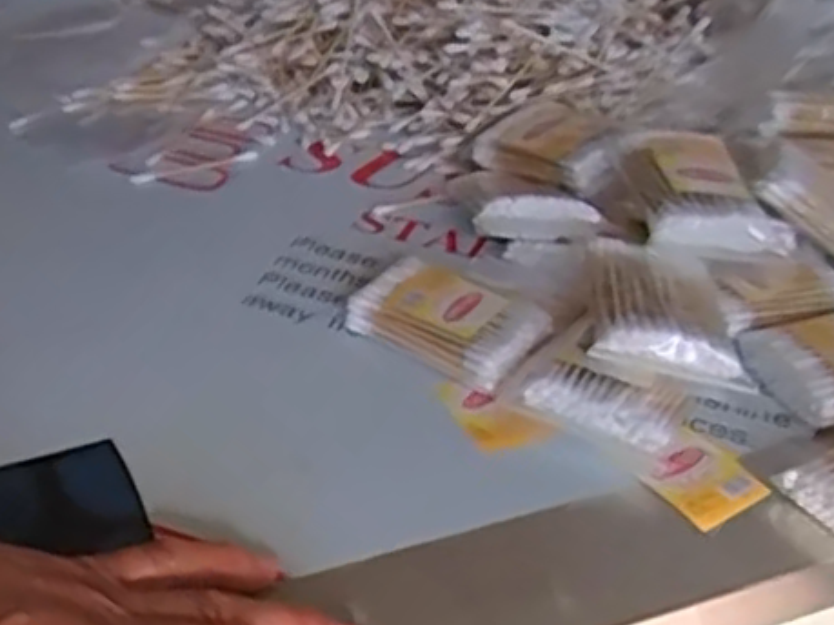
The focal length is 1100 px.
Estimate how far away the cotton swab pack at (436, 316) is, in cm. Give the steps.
Edges: (361, 287), (528, 353)
True span: about 7.9 cm
Span in pixels = sqrt((528 - 361)^2 + (353 - 287)^2) = 180 px
Depth = focal length * true span / span in pixels = 1100 * 7.9 / 180 = 48.3 cm
